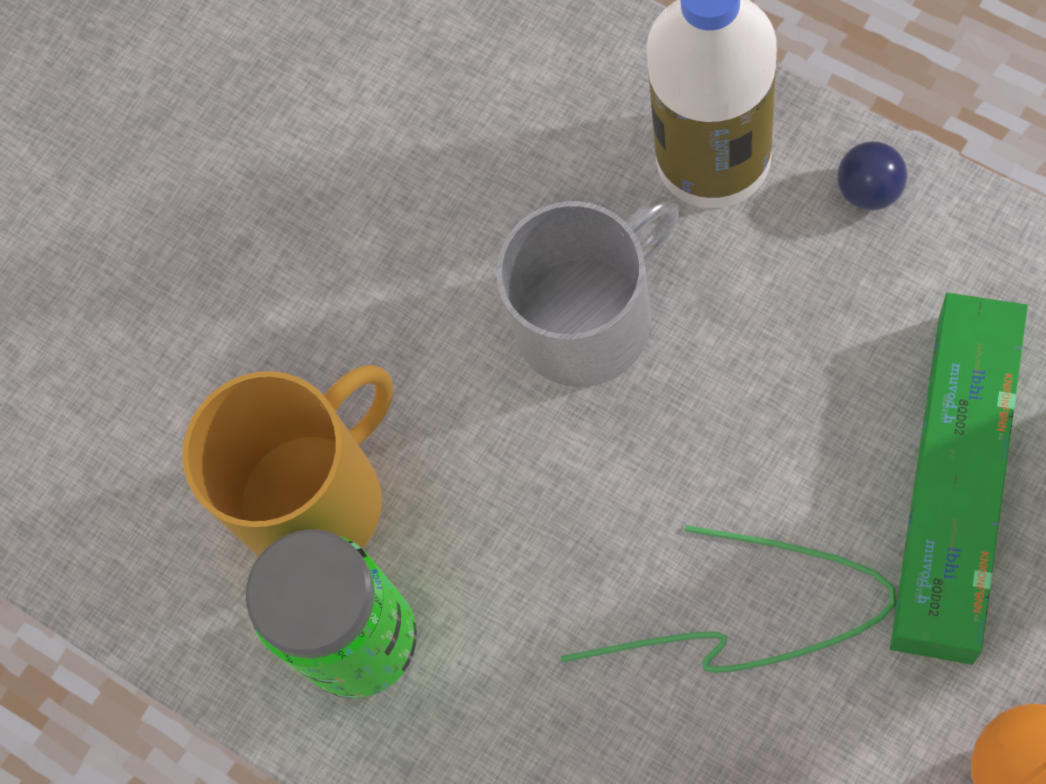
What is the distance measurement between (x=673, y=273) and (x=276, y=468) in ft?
0.840

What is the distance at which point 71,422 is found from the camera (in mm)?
1066

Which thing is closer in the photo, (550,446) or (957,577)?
(957,577)

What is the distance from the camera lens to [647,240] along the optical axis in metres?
1.035

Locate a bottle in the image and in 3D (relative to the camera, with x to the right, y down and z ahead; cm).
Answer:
[712,98], at (9.8, -15.2, 93.8)

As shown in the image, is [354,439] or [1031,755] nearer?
[1031,755]

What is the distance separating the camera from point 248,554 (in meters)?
1.029

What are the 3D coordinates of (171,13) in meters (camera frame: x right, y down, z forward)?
(-0.223, -0.240, 1.147)

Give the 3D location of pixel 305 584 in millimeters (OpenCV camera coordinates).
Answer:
(-107, 95, 885)

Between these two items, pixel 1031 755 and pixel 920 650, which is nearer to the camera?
pixel 1031 755

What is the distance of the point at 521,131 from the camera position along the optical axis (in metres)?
1.094

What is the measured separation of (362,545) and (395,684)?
8.0cm

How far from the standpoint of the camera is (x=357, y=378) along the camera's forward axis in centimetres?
95.3

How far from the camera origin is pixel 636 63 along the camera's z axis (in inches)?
43.30

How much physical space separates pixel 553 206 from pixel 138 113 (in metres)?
0.301

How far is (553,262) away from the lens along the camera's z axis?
105.4 cm

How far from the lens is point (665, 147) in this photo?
1.018 meters

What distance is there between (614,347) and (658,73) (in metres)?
0.151
